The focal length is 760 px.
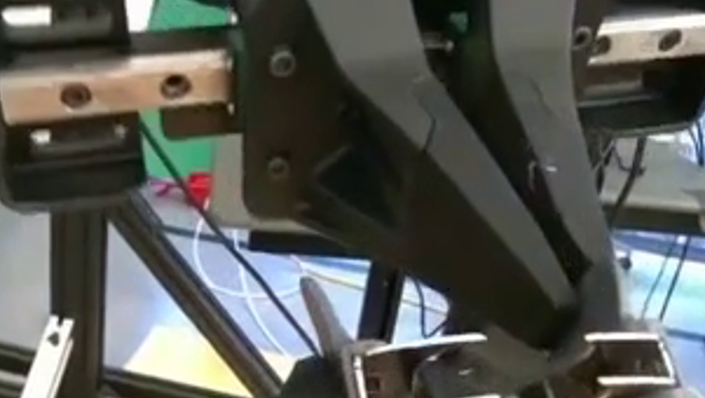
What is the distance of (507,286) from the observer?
0.123m

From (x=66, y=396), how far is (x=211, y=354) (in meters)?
0.175

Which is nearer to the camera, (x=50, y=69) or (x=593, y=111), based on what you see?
(x=50, y=69)

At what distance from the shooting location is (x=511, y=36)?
15.3 cm

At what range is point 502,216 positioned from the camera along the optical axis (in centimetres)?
12.5

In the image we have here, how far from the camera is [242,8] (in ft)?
0.477

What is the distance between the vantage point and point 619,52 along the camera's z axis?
19.3 centimetres

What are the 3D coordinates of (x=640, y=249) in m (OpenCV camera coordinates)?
(1.269, 0.229, 3.404)

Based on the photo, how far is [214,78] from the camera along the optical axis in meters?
0.161

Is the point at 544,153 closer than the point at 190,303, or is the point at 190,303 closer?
the point at 544,153

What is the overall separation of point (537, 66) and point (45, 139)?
0.345ft

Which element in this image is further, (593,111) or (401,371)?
(593,111)

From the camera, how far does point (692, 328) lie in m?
2.901

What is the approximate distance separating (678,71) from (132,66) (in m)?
0.143

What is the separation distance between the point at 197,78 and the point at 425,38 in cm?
5.0

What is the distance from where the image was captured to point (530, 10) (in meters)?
0.156

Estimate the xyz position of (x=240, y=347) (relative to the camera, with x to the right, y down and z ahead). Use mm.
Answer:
(-91, 120, 598)

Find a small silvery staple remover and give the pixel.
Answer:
[488,371]
